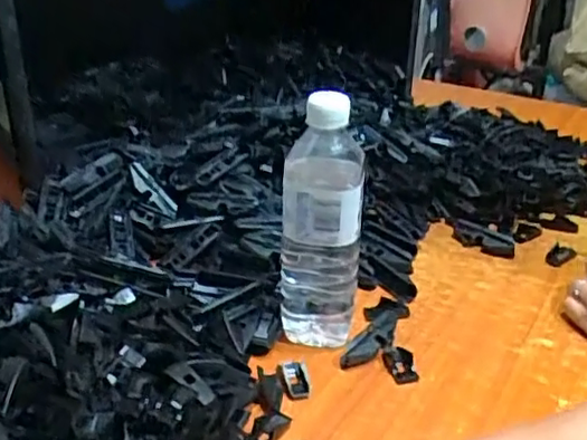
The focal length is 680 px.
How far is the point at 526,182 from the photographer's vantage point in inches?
33.64

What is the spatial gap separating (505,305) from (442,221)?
164 mm

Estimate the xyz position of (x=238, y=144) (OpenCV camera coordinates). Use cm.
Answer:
(-6.4, -8.8, 80.0)

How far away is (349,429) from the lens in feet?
1.639

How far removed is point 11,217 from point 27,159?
86 millimetres

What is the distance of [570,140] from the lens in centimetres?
104.4

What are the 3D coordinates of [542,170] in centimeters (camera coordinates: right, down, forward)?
(33.4, -6.7, 90.2)

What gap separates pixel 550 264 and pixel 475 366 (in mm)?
225

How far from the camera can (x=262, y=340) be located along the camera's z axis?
56.3 centimetres

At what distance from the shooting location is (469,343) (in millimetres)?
593

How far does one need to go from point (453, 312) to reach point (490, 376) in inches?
3.61

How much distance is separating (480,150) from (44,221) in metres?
0.563

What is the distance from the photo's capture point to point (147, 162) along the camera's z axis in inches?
30.18

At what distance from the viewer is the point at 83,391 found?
17.99 inches

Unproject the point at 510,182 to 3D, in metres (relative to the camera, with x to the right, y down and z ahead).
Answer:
(0.273, -0.047, 0.847)

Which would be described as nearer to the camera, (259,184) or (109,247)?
(109,247)

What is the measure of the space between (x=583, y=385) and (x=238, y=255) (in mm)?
327

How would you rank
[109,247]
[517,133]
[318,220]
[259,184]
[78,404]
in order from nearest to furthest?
1. [78,404]
2. [318,220]
3. [109,247]
4. [259,184]
5. [517,133]

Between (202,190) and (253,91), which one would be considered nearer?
(202,190)

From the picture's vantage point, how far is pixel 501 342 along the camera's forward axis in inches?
23.40

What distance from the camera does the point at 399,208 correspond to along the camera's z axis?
77.0 cm

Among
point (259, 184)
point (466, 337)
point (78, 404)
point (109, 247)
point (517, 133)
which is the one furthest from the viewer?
point (517, 133)

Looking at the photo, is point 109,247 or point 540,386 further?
point 109,247
